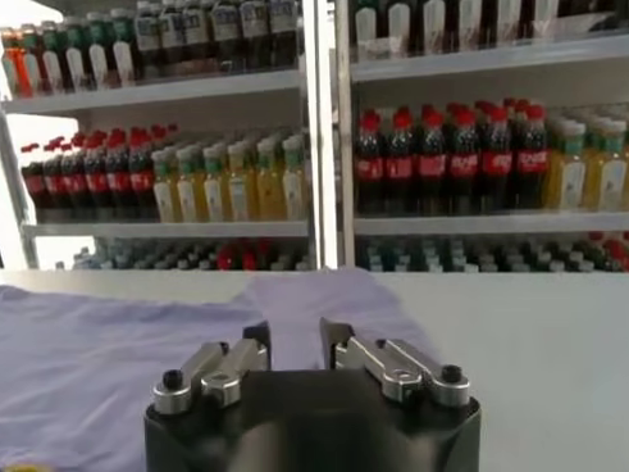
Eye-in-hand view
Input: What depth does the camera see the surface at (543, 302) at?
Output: The depth is 447 millimeters.
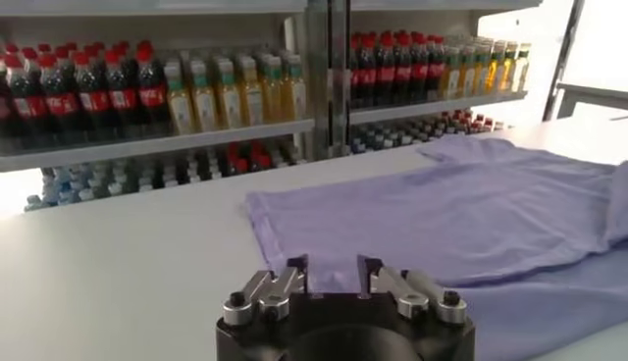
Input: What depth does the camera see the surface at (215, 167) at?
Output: The depth is 1083 millimeters.
